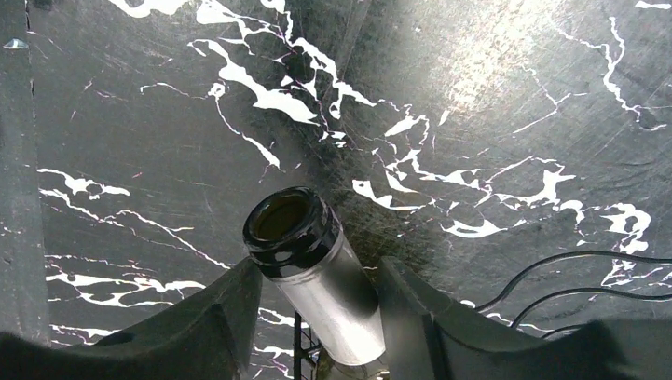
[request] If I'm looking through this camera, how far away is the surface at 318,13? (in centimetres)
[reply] 13.4 cm
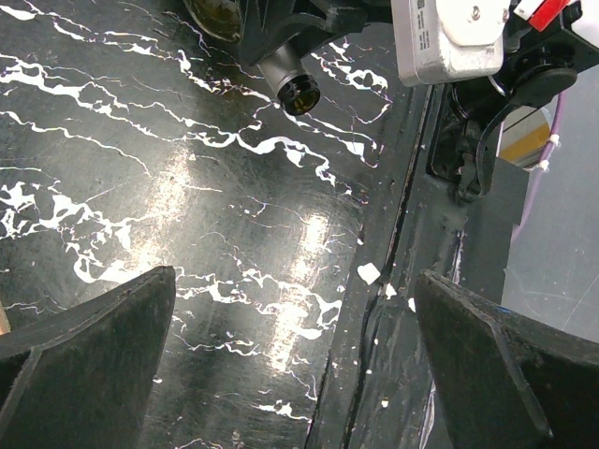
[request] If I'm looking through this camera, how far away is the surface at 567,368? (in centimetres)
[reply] 6.5 cm
